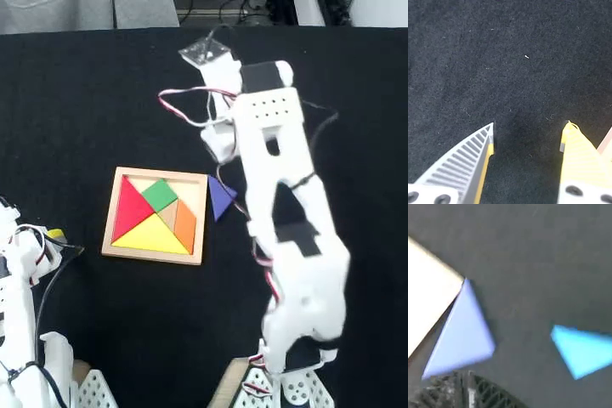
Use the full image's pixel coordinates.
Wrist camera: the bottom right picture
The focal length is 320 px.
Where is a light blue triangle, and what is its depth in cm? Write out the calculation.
Pixel: (587, 350)
Edges: (582, 377), (592, 332)
Span in the image = √((592 - 582)² + (377 - 332)²) = 46 px
Real span ≈ 3.1 cm
Depth = focal length · real span / span in the image = 320 · 3.1 / 46 = 21.6 cm
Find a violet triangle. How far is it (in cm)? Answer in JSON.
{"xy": [463, 337], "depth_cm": 20.2}
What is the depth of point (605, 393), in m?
0.22
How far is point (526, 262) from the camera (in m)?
0.19
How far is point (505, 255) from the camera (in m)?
0.19
